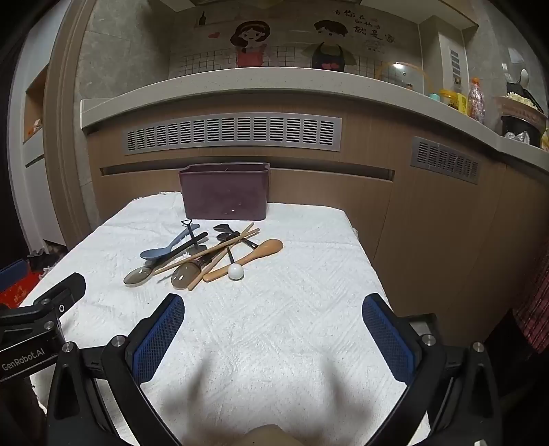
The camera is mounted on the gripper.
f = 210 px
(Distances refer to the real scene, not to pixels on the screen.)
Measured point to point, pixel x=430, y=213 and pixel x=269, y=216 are 44.6cm apart.
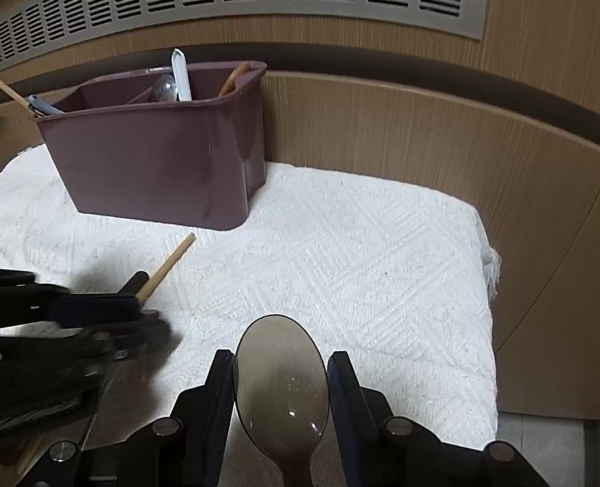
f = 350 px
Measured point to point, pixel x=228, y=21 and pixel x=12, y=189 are 32.4cm apart.
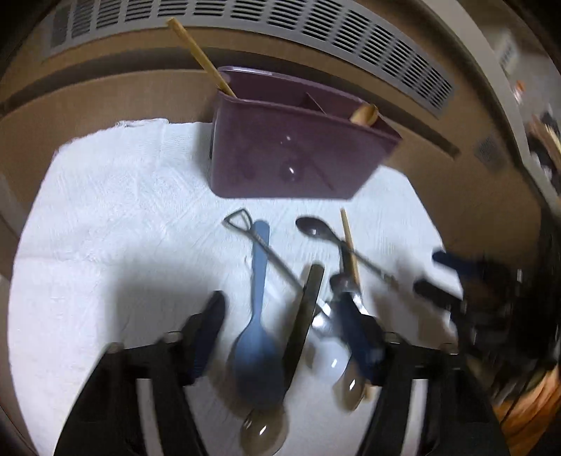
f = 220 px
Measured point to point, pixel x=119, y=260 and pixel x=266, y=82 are 20.4cm apart.
